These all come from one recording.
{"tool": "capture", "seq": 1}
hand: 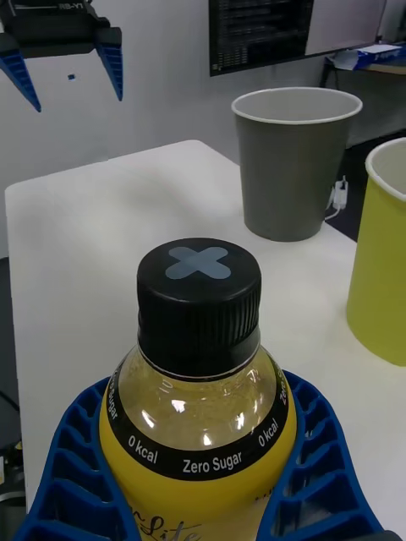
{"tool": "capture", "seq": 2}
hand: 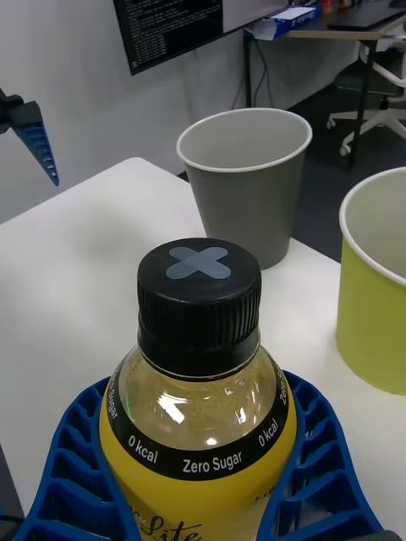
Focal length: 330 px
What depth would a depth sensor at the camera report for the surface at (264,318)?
Close to 550 mm.
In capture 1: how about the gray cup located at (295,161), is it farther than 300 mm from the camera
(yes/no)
yes
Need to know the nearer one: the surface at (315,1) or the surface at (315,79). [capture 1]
The closer one is the surface at (315,1).
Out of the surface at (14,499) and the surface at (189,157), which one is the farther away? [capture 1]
Looks like the surface at (189,157).
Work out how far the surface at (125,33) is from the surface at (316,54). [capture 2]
Estimated: 2003 mm.
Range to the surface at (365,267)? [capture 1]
390 mm, roughly.
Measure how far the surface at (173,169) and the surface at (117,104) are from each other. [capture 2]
I'd say 598 mm.
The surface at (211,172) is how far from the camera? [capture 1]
896 mm.
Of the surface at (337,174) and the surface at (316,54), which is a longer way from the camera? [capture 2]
The surface at (316,54) is further.
